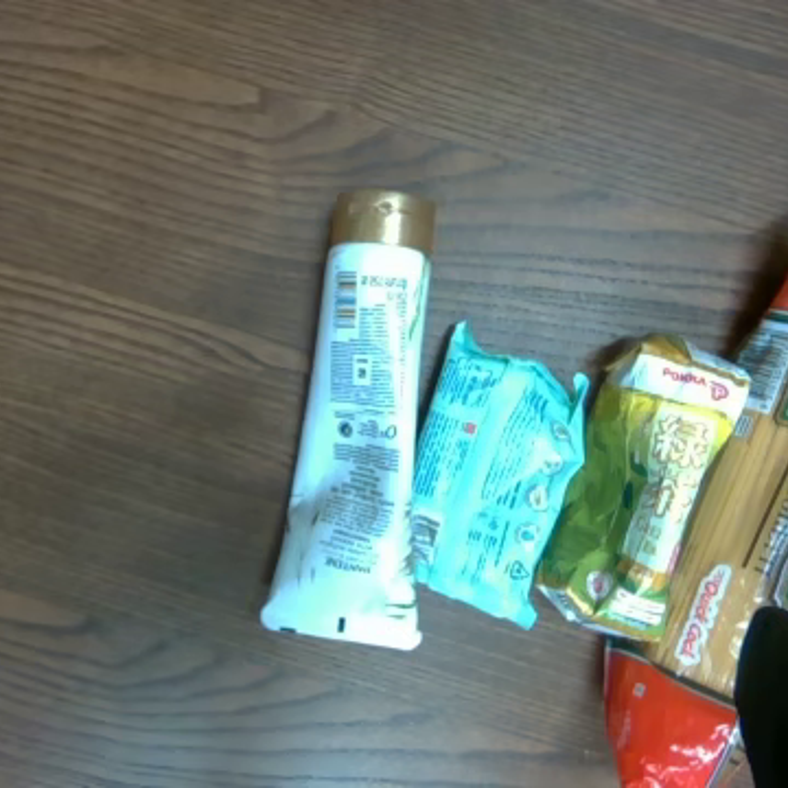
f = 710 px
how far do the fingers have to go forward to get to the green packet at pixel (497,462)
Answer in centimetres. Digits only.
22.2
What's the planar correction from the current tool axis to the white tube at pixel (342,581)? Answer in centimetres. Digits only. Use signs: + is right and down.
-0.4, +15.0
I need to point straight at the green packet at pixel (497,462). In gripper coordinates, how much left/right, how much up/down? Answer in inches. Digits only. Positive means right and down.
+2.7, +4.2
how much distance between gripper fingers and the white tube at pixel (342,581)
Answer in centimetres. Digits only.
24.0
